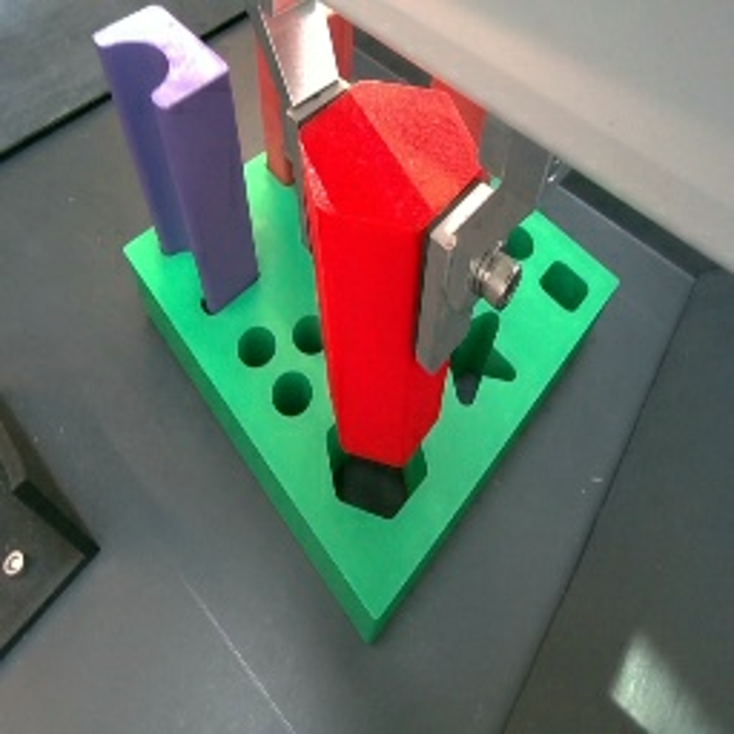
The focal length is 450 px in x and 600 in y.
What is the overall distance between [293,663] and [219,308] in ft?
0.502

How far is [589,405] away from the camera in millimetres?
308

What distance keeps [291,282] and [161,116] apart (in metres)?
0.107

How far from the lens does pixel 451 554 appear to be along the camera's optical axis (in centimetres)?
26.0

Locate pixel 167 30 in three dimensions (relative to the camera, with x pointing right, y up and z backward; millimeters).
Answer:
(-89, 118, -206)

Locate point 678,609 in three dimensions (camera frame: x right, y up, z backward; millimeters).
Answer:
(149, -85, -207)

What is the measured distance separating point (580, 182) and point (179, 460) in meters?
0.370

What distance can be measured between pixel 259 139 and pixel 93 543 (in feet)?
0.958

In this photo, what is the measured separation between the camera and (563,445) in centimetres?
29.4

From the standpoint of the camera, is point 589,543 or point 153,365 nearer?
point 589,543

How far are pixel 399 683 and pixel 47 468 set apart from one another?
225mm

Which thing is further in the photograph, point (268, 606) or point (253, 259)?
point (253, 259)

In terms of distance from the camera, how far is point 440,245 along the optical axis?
0.107 metres

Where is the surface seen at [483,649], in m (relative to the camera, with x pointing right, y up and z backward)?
(0.067, -0.114, -0.239)

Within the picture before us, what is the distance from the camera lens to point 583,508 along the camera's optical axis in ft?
0.907

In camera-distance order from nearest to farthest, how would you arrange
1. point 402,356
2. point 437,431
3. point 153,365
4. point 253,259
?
point 402,356 < point 437,431 < point 253,259 < point 153,365

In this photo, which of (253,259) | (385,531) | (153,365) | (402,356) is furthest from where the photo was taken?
(153,365)

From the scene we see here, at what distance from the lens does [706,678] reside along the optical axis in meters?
0.184

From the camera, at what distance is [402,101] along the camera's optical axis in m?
0.134

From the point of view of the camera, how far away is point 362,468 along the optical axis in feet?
0.908

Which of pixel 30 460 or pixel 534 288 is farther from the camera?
pixel 534 288

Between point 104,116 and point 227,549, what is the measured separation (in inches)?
13.59

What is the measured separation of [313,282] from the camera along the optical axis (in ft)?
0.909
